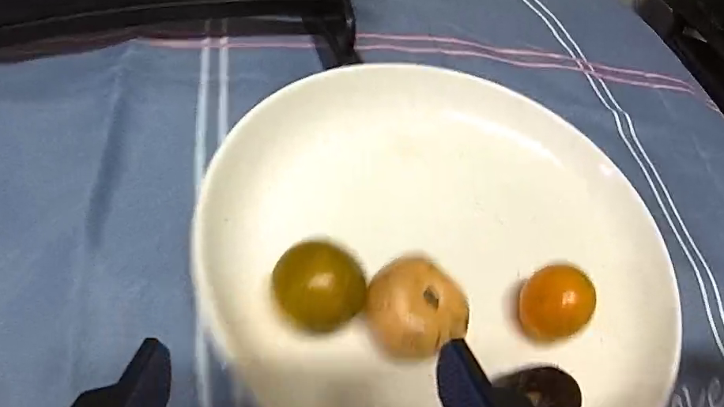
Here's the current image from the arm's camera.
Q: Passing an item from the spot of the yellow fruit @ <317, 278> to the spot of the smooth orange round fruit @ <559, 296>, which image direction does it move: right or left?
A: right
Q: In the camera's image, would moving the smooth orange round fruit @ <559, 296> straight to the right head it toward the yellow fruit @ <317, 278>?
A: no
